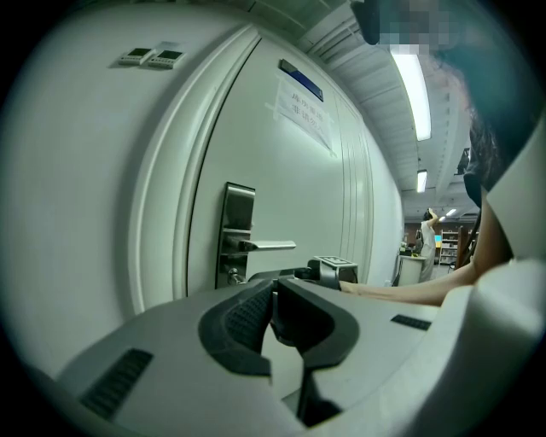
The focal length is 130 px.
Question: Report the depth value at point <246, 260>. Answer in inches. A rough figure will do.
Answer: 11 in

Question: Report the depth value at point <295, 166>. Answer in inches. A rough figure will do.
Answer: 15 in

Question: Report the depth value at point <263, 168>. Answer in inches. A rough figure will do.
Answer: 12 in

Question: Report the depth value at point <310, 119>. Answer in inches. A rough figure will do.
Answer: 17 in

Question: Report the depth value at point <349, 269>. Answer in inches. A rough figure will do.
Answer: 8 in

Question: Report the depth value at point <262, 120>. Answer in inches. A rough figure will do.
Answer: 12 in

